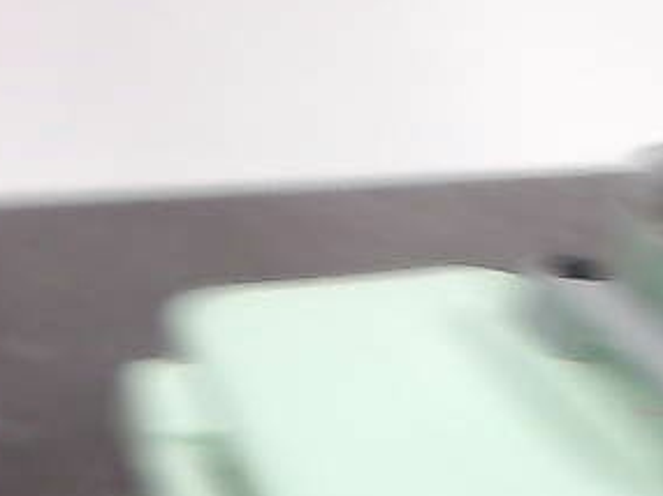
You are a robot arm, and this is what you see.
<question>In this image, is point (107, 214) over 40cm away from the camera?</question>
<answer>Yes.</answer>
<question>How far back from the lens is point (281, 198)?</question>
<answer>78cm.</answer>
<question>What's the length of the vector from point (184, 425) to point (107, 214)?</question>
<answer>37cm.</answer>
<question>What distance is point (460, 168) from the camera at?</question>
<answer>85cm.</answer>
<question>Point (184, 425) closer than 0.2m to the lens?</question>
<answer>No.</answer>
